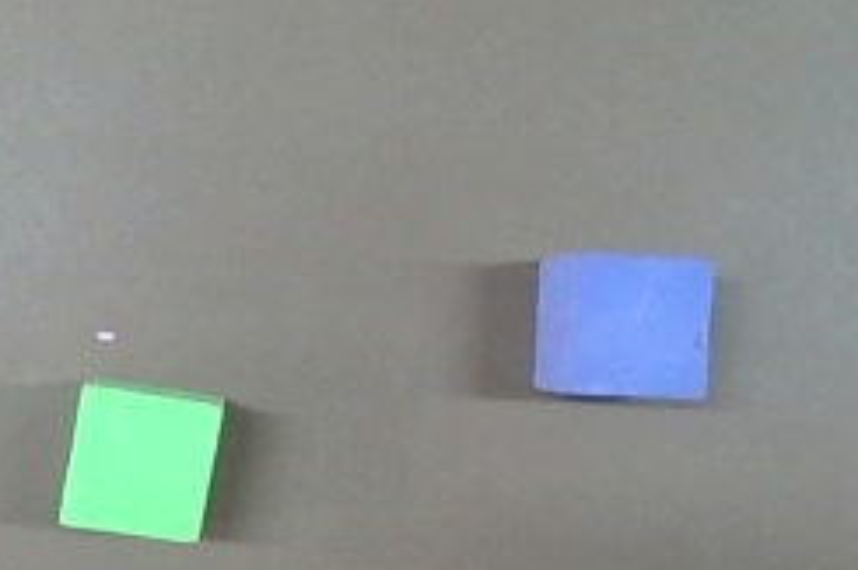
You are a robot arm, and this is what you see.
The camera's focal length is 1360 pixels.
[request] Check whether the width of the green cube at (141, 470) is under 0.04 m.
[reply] No
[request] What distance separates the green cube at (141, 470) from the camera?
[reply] 56.9 cm
